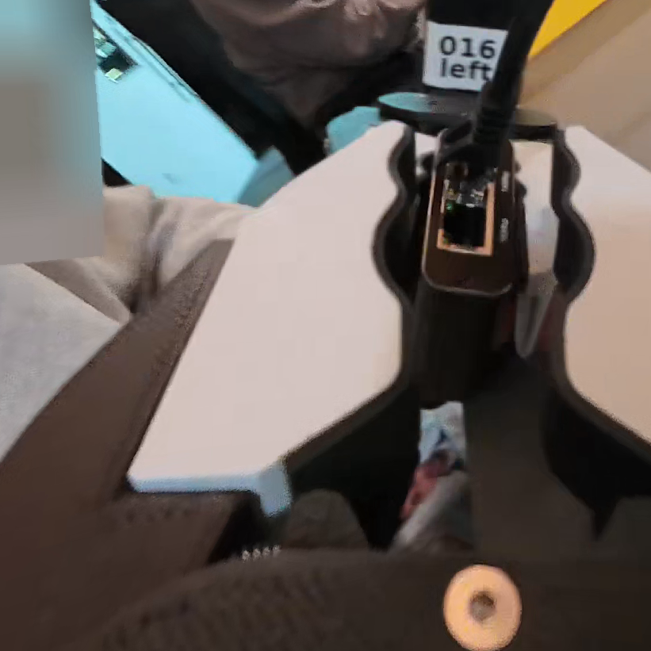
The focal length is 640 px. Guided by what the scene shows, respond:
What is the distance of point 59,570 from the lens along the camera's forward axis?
70mm

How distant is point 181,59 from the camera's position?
125.2 centimetres

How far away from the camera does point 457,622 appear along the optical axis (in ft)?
0.188

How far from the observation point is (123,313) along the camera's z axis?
374 mm

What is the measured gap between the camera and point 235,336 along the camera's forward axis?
8.6 centimetres

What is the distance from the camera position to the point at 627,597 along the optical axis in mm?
54

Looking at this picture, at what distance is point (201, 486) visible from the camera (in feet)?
0.241

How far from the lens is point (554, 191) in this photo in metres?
0.113
